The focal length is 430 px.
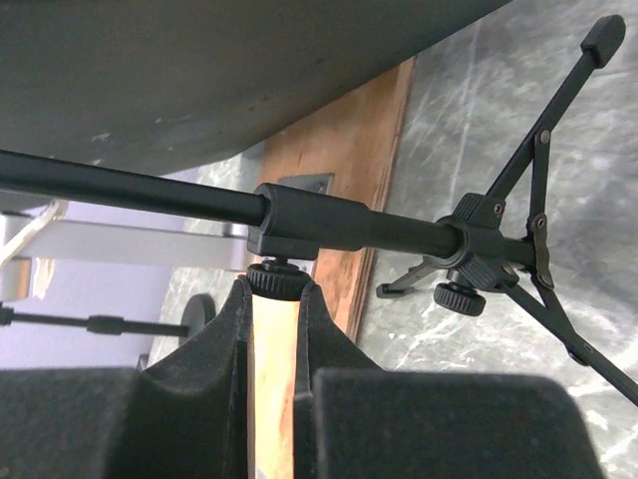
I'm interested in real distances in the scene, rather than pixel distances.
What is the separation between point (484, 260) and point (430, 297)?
11.1 cm

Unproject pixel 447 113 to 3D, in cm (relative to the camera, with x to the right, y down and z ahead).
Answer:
(8.7, -8.6, 29.9)

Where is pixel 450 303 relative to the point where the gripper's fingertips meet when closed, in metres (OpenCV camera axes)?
(0.068, 0.010, 0.039)

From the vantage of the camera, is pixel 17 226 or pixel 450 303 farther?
pixel 17 226

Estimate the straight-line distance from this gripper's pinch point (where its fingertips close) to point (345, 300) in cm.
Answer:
18.7

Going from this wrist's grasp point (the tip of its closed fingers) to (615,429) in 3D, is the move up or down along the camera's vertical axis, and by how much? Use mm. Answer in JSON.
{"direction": "down", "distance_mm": 62}

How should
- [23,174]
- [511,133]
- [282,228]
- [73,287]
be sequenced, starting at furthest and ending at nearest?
[73,287]
[511,133]
[282,228]
[23,174]

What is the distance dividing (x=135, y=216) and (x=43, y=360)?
0.320 meters

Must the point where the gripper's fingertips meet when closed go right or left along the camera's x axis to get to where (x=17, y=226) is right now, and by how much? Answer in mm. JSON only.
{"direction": "left", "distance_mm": 192}

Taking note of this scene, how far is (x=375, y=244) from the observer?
166 millimetres

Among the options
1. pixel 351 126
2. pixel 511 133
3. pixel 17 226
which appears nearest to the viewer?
pixel 511 133

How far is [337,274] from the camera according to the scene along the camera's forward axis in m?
0.345

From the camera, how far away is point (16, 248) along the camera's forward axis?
0.272 m

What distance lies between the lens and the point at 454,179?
0.931 ft

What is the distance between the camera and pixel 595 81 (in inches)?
8.68

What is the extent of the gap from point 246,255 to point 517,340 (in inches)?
8.82

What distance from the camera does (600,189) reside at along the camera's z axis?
0.209 m

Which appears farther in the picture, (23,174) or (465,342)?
(465,342)

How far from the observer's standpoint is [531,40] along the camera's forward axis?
0.255 m

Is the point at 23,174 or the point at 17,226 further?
the point at 17,226

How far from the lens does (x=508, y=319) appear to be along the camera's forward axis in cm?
23.5

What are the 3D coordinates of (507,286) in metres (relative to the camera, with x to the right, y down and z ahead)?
(0.076, 0.019, 0.179)

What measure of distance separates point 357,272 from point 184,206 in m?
0.212

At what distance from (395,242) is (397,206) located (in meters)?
0.159

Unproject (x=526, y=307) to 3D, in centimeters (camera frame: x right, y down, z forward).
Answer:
(8.3, 2.7, 17.7)

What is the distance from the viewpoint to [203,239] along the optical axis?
0.353 metres

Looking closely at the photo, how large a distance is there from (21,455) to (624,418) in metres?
0.223
